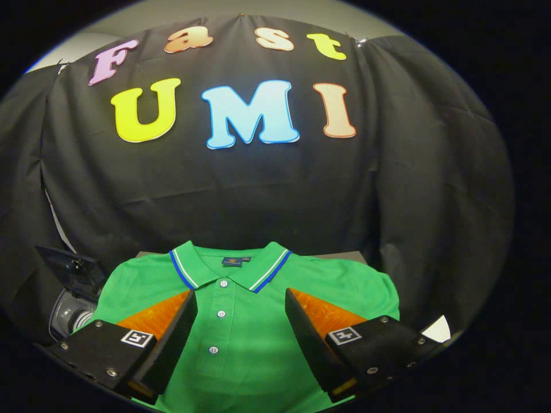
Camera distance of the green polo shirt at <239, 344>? ~12.7 centimetres
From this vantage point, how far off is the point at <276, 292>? ~19.1 centimetres
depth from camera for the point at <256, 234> ~80.4 centimetres
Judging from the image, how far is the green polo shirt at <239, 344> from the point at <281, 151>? ~69.6 centimetres
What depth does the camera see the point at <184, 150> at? ~63.5 centimetres
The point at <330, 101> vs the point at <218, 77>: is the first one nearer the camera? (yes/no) no
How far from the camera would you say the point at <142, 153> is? ~58.1 centimetres
